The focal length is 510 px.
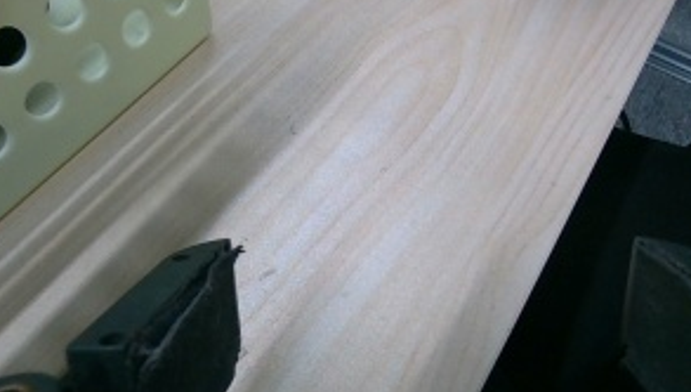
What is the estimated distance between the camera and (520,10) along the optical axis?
0.187 metres

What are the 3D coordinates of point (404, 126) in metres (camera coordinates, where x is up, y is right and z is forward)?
(0.021, 0.018, 0.156)

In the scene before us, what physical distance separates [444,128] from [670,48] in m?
1.191

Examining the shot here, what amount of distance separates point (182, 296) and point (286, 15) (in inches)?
5.02

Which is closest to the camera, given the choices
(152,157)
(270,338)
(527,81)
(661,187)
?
(270,338)

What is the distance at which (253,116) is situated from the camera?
0.155 meters

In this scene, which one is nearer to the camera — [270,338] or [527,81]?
[270,338]

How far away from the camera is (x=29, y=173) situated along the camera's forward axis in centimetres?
13.3

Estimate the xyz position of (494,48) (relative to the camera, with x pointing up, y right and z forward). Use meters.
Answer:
(0.051, 0.051, 0.175)

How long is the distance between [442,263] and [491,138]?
46mm

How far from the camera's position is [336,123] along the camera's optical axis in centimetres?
15.5

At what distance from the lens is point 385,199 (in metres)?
0.142

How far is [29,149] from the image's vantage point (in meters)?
0.129

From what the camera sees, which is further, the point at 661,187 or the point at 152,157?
the point at 661,187

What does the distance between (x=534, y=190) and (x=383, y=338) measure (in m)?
0.063

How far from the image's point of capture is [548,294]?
0.835 feet

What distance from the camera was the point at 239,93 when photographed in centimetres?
16.0

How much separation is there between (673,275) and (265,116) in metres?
0.116

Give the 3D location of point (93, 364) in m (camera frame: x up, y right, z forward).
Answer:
(-0.020, -0.030, 0.062)

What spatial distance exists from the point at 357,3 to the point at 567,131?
0.085 meters

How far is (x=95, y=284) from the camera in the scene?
0.415 feet

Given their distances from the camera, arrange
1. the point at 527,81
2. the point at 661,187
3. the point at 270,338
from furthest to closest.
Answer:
the point at 661,187 > the point at 527,81 > the point at 270,338

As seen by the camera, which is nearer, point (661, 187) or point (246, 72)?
point (246, 72)
